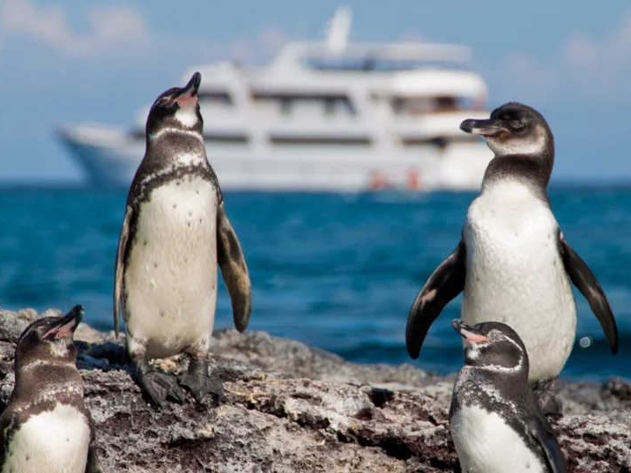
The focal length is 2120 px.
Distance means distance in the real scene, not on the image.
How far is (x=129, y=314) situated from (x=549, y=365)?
1.67 m

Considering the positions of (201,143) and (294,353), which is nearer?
(201,143)

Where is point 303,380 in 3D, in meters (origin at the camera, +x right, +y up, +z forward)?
(-0.05, -0.57, 8.34)

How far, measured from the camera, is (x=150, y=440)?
24.4 feet

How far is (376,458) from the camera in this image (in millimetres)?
7777

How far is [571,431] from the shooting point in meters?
7.87

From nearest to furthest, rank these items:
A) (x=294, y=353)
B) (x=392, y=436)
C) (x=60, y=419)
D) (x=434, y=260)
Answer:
(x=60, y=419) → (x=392, y=436) → (x=294, y=353) → (x=434, y=260)

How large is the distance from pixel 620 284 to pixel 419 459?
26.2 m

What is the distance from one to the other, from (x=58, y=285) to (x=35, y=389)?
2395 cm

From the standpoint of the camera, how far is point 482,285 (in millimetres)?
8359

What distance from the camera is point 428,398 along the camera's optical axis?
8.53 meters

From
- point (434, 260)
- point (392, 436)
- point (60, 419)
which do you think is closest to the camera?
point (60, 419)

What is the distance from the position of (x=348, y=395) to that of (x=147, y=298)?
863 millimetres

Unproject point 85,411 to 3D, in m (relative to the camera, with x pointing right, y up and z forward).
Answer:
(-0.74, -0.56, 6.80)

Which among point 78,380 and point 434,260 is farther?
point 434,260

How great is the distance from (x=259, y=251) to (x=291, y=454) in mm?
36364

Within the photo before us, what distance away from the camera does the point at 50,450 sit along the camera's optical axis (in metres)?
6.56

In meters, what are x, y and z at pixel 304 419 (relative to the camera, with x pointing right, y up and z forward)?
(-0.04, -0.68, 7.86)

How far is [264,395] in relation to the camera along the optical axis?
802 cm

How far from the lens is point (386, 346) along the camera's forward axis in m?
19.7

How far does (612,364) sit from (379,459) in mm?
11726

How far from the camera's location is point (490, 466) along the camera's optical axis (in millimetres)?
6960

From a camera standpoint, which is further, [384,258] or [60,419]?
[384,258]
